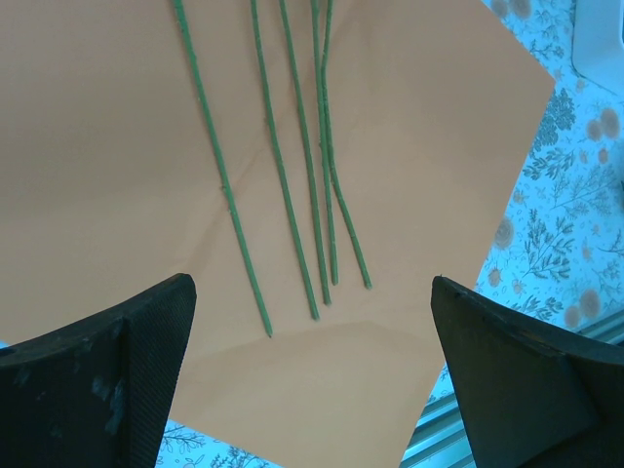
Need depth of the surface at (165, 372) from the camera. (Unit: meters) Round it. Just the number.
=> 0.12
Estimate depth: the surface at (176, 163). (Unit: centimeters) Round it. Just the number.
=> 32
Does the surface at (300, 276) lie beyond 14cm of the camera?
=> yes
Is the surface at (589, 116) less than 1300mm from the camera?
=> yes
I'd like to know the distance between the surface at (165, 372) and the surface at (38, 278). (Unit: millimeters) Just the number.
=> 214
